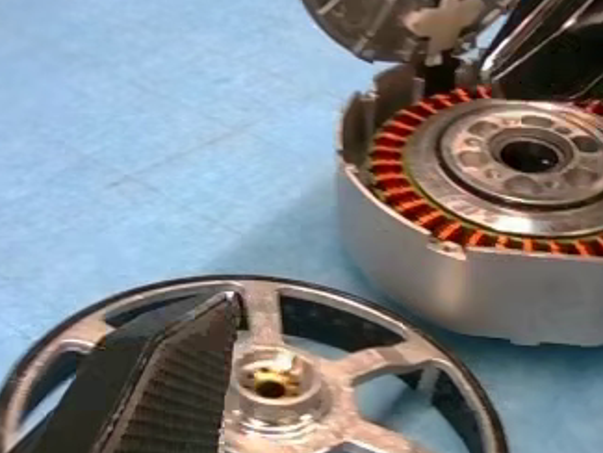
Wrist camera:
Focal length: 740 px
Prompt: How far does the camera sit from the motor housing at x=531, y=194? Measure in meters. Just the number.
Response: 0.151

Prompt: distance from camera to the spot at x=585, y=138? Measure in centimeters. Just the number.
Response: 16.5

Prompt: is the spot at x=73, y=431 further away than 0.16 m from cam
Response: no

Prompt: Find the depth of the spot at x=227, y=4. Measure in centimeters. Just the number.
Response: 29.3

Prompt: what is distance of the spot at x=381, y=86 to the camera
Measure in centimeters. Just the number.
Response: 18.2

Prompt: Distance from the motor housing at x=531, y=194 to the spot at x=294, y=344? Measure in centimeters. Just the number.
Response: 5.9

